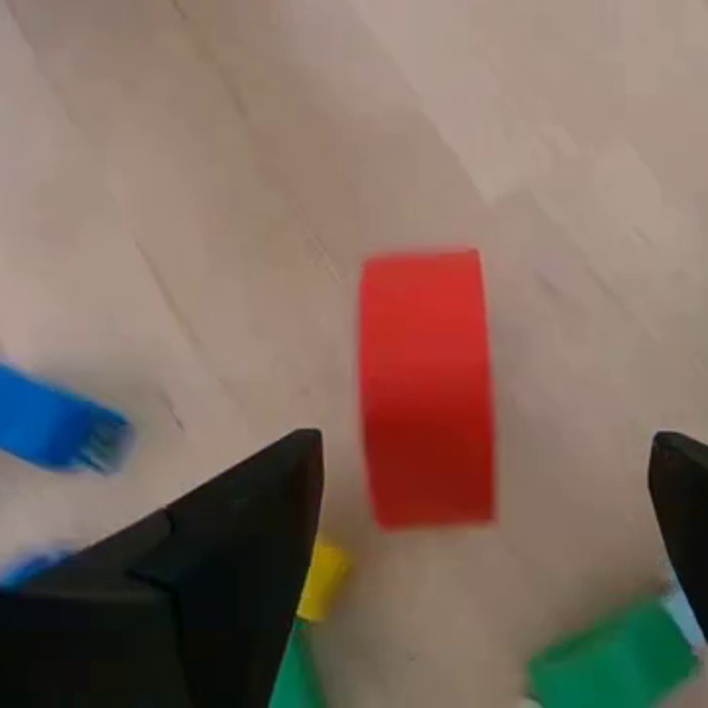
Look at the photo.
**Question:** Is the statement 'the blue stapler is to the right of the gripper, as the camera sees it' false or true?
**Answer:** false

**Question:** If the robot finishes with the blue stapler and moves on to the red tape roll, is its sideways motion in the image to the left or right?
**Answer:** right

